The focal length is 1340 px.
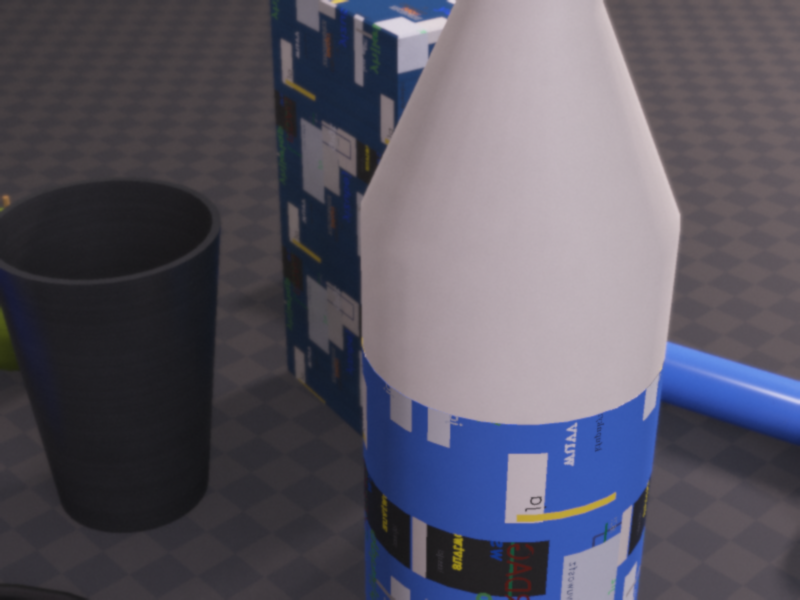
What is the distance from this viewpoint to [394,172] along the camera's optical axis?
30.5 centimetres

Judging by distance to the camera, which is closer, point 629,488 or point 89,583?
point 629,488

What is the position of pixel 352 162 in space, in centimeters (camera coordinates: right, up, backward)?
(-1.8, 5.1, -49.6)

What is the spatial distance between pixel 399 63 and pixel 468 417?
0.586 feet

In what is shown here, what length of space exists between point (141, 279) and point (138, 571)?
114 mm

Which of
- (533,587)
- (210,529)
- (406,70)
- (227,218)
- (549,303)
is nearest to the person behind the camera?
(549,303)

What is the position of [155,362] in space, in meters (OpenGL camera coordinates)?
(-0.084, -0.021, -0.462)

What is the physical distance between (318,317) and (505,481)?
0.826 ft

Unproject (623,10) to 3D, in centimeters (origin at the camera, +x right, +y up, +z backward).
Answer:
(17.3, 22.4, -104.1)

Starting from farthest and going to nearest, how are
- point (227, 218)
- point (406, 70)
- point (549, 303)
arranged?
point (227, 218) → point (406, 70) → point (549, 303)

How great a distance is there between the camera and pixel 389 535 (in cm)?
34.3

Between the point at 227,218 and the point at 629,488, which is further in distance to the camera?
the point at 227,218

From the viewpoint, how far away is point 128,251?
0.516 meters

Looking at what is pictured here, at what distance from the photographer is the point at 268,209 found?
74.0 cm

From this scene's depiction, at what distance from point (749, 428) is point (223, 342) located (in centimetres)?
23.7

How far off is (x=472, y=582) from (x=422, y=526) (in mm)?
19

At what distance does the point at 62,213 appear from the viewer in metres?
0.502

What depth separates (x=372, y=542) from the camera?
356 mm

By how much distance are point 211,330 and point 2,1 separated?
0.670m

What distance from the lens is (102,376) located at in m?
0.458

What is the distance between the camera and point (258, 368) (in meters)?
0.601

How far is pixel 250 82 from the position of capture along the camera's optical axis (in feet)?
2.974

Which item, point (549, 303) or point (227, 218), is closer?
point (549, 303)
